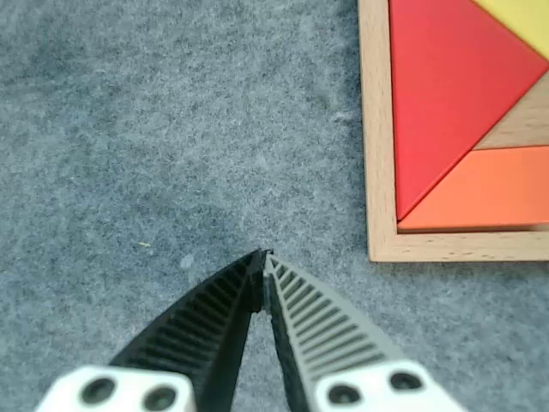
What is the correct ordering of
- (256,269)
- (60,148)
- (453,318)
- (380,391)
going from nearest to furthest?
(380,391) < (256,269) < (453,318) < (60,148)

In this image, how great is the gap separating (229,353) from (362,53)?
10.7 cm

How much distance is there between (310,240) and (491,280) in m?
0.065

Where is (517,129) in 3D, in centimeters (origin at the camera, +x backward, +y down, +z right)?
(-12.7, -2.5, 8.0)

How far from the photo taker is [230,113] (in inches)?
6.01

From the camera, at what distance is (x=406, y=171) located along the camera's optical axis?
134mm

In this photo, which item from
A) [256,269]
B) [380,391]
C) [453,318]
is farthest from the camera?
[453,318]

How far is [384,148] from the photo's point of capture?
0.135m

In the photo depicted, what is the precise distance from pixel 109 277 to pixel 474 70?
6.20 inches

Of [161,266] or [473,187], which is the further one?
[161,266]

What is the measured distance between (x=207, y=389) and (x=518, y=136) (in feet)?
0.398

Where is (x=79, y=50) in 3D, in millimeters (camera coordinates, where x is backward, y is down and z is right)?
(-161, -65, -81)

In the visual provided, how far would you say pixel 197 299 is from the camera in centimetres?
10.3

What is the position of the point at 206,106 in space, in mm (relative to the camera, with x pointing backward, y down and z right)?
(-154, -40, -27)

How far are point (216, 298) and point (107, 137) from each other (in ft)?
0.305

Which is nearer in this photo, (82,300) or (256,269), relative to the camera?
(256,269)

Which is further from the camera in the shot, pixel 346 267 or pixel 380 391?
pixel 346 267

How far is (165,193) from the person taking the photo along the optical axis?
0.516 ft

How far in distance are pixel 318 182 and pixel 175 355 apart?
8.5 cm

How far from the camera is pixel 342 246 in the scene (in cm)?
14.7

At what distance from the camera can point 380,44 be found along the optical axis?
0.442 ft

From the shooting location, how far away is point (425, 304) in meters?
0.143

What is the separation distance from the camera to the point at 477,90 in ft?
0.422
